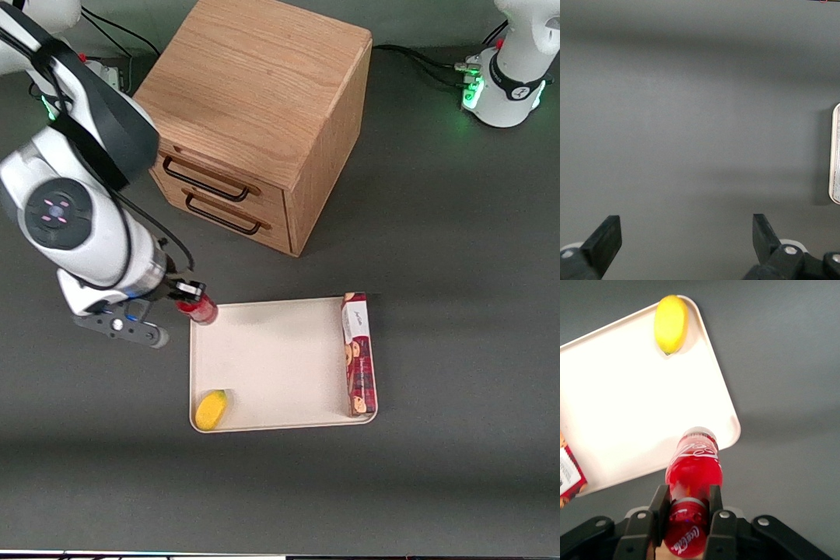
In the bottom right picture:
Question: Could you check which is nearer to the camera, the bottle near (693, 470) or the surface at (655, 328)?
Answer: the bottle near (693, 470)

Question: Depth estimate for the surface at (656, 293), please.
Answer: 35.1 centimeters

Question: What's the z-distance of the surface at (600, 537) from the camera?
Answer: 9.9 centimeters

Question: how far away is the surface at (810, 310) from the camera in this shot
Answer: 34.8 centimeters

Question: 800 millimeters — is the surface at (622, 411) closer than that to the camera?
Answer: yep

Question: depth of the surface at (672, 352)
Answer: 34.8 centimeters

